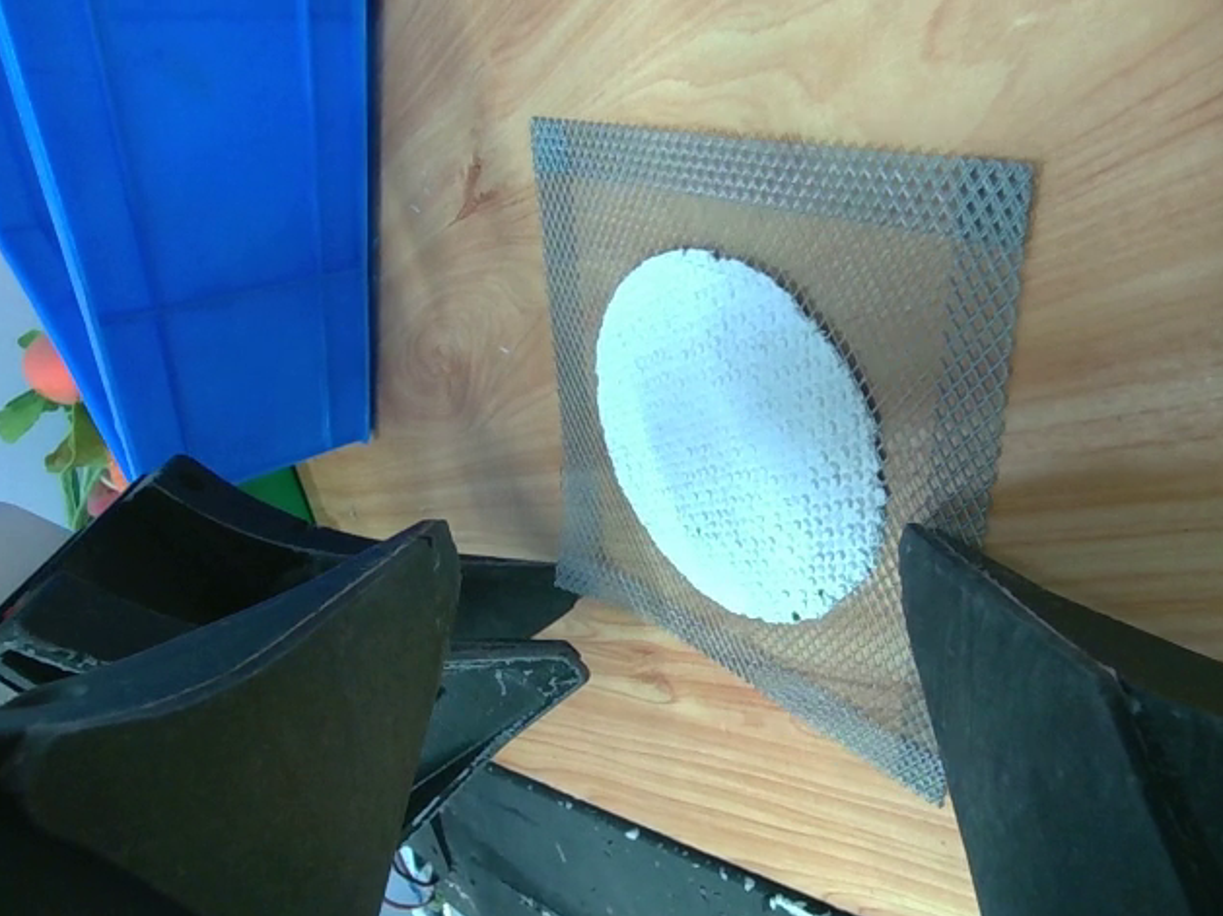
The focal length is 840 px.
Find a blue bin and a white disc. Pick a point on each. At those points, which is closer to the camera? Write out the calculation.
Blue bin: pixel (156, 105), depth ≈ 20.6 cm
White disc: pixel (735, 411), depth ≈ 17.4 cm
Compare the depths: 17.4 < 20.6
Closer to the camera: white disc
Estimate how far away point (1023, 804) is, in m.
0.10
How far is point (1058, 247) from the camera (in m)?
0.12
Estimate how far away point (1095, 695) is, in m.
0.08
